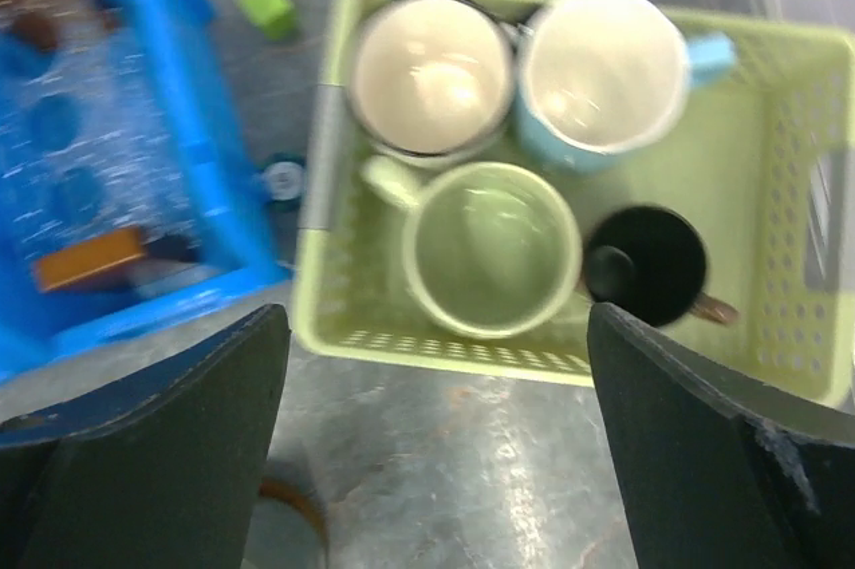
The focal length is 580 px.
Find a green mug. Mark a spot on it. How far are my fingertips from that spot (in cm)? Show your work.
Where the fingertips would meet: at (437, 314), depth ≈ 15.0 cm
Green mug: at (491, 234), depth ≈ 38.3 cm
Forward = object depth - fingertip depth = 38.3 - 15.0 = 23.3 cm
Right of the fingertips ≈ 3.3 cm
Down from the fingertips ≈ -2.6 cm
Total distance = √(forward² + right² + down²) = √(23.3² + 3.3² + (-2.6)²) = 23.7 cm
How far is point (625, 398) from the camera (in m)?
0.119
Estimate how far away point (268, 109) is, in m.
0.398
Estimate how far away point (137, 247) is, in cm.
31.0
